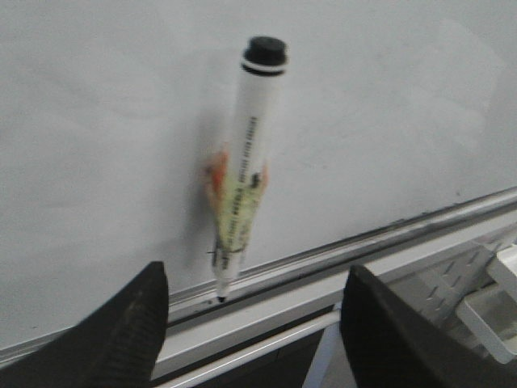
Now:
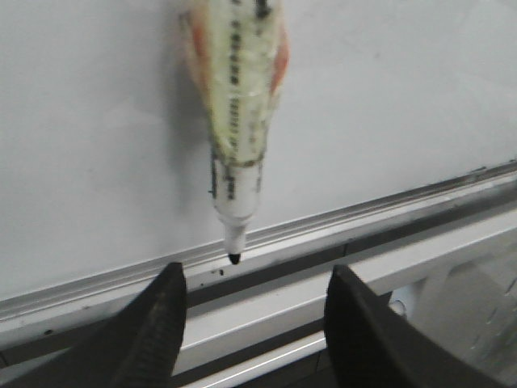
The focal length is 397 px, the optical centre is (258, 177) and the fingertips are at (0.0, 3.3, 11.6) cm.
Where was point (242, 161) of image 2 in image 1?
[233, 250]
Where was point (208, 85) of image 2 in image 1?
[219, 211]
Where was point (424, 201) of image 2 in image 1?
[356, 245]
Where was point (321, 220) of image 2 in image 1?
[282, 262]
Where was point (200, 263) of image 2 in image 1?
[195, 297]
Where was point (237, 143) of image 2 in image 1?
[232, 241]
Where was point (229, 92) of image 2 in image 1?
[231, 217]
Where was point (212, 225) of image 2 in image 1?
[208, 272]
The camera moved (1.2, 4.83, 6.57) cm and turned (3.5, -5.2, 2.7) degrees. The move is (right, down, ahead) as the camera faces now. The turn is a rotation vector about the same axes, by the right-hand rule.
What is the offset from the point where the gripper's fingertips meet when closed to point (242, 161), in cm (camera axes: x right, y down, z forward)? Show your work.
Match in image 1: (233, 250)
Lens distortion: small
Corrected for the turn = (233, 250) rotated by (-3.5, 5.2, -2.7) degrees = (273, 276)
Disparity in y = 276 − 161 = 115 px
Pixels from centre = 276 − 177 = 99 px
Depth = (focal length × move down − pixels from centre × move ahead) ÷ disparity = (397 × 4.83 − 99 × 6.57) ÷ 115 = (1917.51 − 650.43) ÷ 115 = 1267.08 ÷ 115 = 11.0 cm
Right of the camera = (x − centre x) × depth ÷ focal length = (242 − 258) × 11.0 ÷ 397 = -0.4 cm
Down from the camera = (y − centre y) × depth ÷ focal length = (161 − 177) × 11.0 ÷ 397 = -0.4 cm
Offset = (right, down, depth) − fingertips = (-0.4, -0.4, 11.0) − (0.0, 3.3, 11.6) = (-0.4, -3.7, -0.6) cm
Between the fingers? no
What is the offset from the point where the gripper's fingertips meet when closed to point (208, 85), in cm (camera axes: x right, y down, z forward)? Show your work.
Match in image 1: (219, 211)
Lens distortion: small
Corrected for the turn = (219, 211) rotated by (-3.5, 5.2, -2.7) degrees = (257, 236)
Disparity in y = 236 − 85 = 151 px
Pixels from centre = 236 − 177 = 59 px
Depth = (focal length × move down − pixels from centre × move ahead) ÷ disparity = (397 × 4.83 − 59 × 6.57) ÷ 151 = (1917.51 − 387.63) ÷ 151 = 1529.88 ÷ 151 = 10.1 cm
Right of the camera = (x − centre x) × depth ÷ focal length = (208 − 258) × 10.1 ÷ 397 = -1.3 cm
Down from the camera = (y − centre y) × depth ÷ focal length = (85 − 177) × 10.1 ÷ 397 = -2.3 cm
Offset = (right, down, depth) − fingertips = (-1.3, -2.3, 10.1) − (0.0, 3.3, 11.6) = (-1.3, -5.6, -1.5) cm
Between the fingers? no
